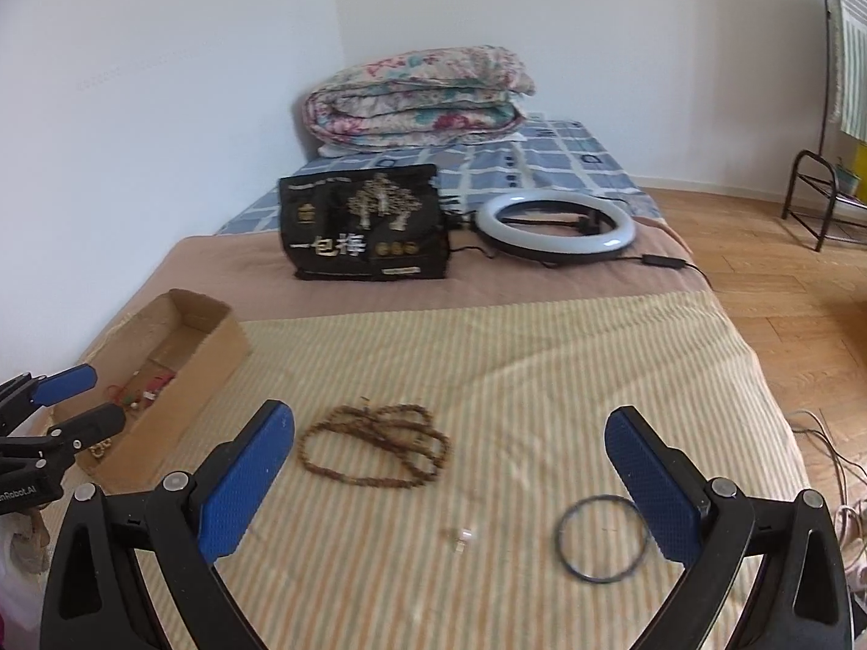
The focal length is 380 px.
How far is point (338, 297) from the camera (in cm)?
48.7
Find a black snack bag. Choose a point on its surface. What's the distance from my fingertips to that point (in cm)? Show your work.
Where the fingertips would meet: pixel (449, 397), depth ≈ 12.9 cm
Black snack bag: pixel (346, 223), depth ≈ 48.7 cm
Ahead = object depth − fingertip depth = 48.7 − 12.9 = 35.8 cm
Right of the fingertips ≈ -13.5 cm
Down from the fingertips ≈ -13.1 cm
Straight-line distance = √(ahead² + right² + down²) = √(35.8² + (-13.5)² + (-13.1)²) = 40.4 cm
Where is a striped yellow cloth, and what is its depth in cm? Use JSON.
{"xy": [336, 570], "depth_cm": 20.7}
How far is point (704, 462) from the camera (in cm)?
23.6
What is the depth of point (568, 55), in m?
1.294
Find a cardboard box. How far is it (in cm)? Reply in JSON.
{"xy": [190, 333], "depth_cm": 43.2}
